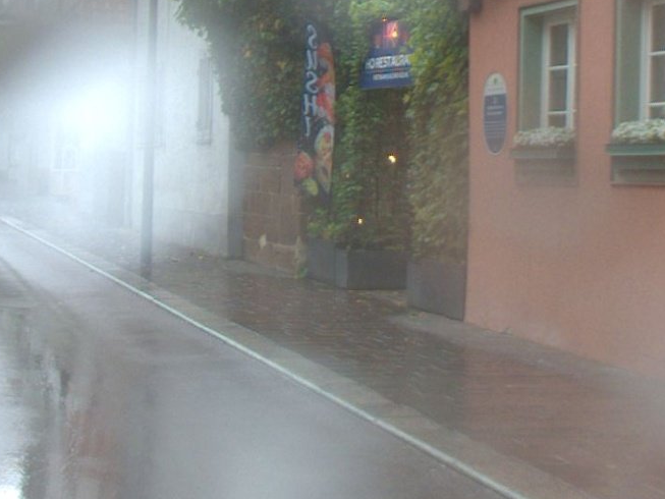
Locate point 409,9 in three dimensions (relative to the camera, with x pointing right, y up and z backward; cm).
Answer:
(74, 218, -1563)

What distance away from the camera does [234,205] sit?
21215 mm

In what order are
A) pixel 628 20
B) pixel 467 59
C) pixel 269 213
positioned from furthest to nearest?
pixel 269 213, pixel 467 59, pixel 628 20

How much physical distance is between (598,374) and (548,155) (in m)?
2.00

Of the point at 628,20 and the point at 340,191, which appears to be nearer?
the point at 628,20

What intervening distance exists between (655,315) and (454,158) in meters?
3.84

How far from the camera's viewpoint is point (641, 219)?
36.6ft

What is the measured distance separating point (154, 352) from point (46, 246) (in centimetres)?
1234

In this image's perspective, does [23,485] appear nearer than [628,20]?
Yes

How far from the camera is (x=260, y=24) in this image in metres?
18.4

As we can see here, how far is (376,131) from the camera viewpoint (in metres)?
16.9

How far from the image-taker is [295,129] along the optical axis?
59.9 feet

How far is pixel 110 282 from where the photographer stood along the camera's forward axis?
1766 cm

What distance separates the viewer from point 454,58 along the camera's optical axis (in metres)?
14.3

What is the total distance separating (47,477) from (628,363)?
16.9ft

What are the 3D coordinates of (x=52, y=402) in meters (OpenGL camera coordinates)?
(-1.61, -0.83, -9.42)

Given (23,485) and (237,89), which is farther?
(237,89)

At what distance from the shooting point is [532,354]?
11713 mm

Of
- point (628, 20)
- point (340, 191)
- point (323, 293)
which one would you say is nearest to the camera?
point (628, 20)

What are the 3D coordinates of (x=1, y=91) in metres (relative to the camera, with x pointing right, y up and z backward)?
(-13.85, 6.28, -67.94)

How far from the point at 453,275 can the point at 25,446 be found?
6922 mm

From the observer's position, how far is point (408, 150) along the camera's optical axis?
56.0 ft

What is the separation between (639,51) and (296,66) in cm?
727
